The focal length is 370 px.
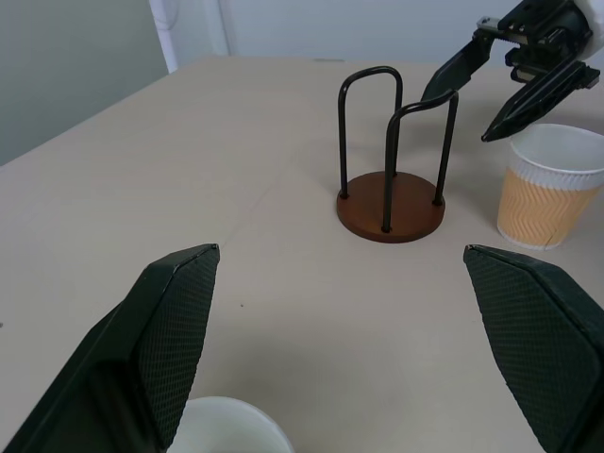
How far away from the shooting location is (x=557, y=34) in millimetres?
260

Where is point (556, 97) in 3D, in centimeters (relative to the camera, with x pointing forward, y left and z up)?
(25.6, -17.7, 9.1)

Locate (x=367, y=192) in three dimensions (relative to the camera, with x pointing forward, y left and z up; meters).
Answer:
(0.376, -0.066, 0.036)

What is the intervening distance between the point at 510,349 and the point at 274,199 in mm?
328

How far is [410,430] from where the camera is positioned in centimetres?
21.6

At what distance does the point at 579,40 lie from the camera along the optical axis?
262 millimetres

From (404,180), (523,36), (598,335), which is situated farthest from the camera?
(404,180)

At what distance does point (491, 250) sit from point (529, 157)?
262 millimetres

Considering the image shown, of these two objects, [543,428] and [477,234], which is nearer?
[543,428]

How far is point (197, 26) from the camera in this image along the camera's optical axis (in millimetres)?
882

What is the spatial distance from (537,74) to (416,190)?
0.137m

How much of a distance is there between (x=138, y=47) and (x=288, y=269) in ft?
2.639

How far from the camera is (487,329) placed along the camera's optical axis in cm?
9.3

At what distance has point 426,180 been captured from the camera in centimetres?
38.0

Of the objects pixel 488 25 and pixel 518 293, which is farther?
pixel 488 25

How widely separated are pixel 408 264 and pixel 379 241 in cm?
3.5

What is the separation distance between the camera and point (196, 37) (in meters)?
0.897

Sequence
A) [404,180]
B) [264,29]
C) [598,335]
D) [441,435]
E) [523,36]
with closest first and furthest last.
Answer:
[598,335] < [441,435] < [523,36] < [404,180] < [264,29]

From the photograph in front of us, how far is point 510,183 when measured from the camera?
0.297m

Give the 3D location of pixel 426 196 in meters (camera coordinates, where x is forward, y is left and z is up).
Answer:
(0.362, -0.121, 0.030)

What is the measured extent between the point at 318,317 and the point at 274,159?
0.773 feet

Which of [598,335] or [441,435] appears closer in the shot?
[598,335]

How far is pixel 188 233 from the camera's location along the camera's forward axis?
370mm
